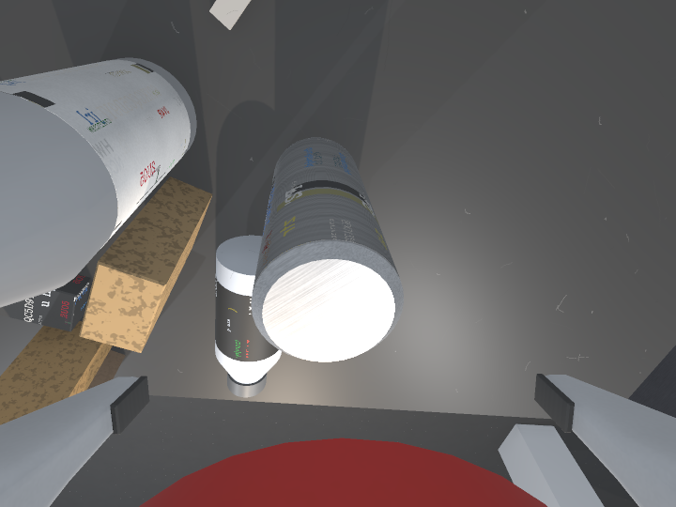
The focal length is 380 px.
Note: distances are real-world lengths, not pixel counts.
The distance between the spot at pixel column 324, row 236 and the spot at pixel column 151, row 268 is 9 centimeters.
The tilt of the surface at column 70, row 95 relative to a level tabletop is 90 deg.
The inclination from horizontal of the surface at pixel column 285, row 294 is 0 deg.
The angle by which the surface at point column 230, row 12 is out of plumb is 90 deg.
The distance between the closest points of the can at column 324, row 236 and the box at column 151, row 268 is 4 centimeters.
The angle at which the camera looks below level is 58 deg.
